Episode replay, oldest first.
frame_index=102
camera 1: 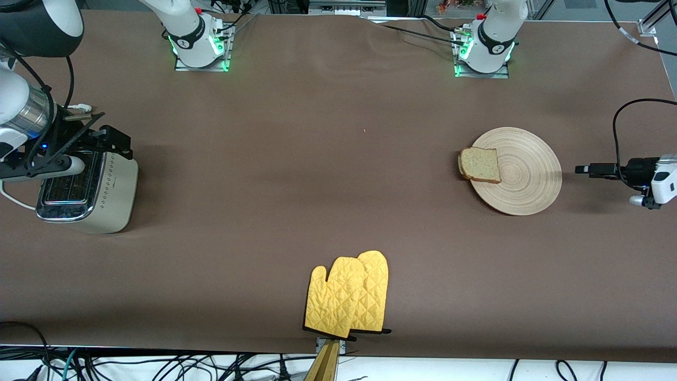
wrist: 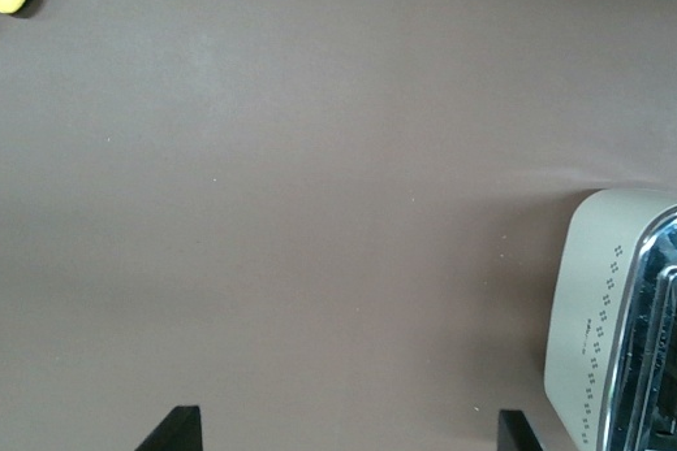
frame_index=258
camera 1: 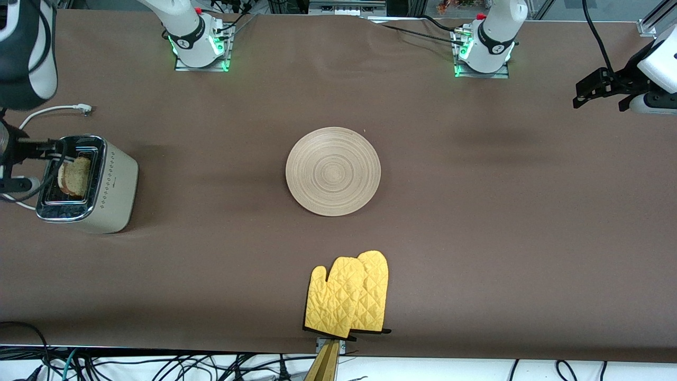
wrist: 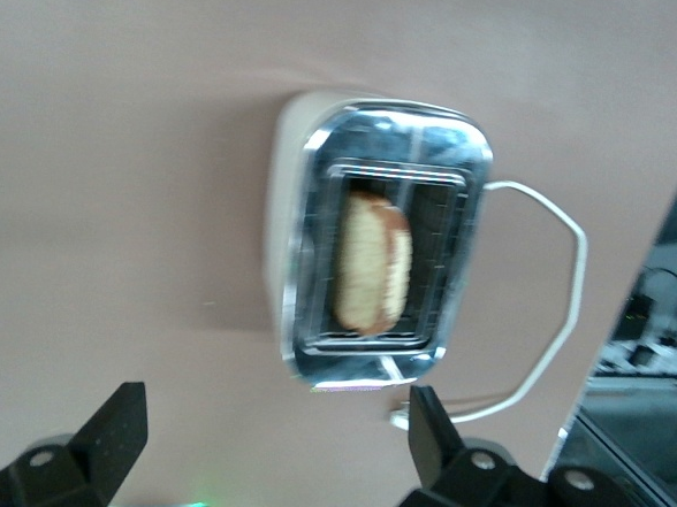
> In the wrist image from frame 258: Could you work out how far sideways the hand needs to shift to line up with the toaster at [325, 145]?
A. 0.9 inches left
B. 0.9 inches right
B
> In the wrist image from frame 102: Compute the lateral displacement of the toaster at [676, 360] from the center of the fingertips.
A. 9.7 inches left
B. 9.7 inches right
B
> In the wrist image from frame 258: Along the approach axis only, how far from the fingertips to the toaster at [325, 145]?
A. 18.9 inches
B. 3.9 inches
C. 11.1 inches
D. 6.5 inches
D
